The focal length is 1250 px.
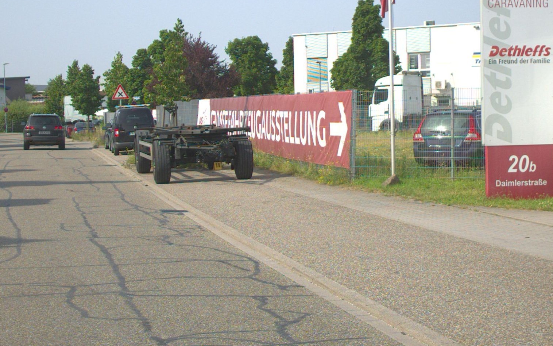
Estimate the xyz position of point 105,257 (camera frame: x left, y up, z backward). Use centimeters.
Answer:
(204, -100, -1495)

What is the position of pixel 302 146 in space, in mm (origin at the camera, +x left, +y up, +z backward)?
(-685, 695, -32728)

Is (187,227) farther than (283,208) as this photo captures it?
No

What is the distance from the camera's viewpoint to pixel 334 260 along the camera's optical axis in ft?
46.3

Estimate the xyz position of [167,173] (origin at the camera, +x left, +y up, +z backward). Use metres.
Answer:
(2.66, -0.02, -30.53)

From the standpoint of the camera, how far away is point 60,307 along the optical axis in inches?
428

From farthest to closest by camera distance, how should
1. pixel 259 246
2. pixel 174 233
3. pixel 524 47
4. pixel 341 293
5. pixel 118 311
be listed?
pixel 524 47 > pixel 174 233 > pixel 259 246 > pixel 341 293 > pixel 118 311

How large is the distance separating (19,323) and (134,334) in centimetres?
108

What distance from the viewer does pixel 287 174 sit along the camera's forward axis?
32.1m

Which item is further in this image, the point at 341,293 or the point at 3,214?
the point at 3,214

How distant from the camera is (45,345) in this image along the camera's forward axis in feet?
29.3

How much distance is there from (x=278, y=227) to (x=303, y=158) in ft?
47.6

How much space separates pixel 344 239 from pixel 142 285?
466 centimetres

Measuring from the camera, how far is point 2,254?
50.1 ft

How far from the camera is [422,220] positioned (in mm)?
18461

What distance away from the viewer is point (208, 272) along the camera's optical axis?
530 inches

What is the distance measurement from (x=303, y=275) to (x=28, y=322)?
3971 mm

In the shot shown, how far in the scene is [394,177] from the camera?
86.3 feet

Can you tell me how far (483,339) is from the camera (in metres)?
8.88

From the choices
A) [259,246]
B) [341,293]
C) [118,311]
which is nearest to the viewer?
[118,311]

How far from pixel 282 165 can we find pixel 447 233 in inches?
731

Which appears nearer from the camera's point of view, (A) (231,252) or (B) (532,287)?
(B) (532,287)

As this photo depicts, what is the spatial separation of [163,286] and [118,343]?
329cm
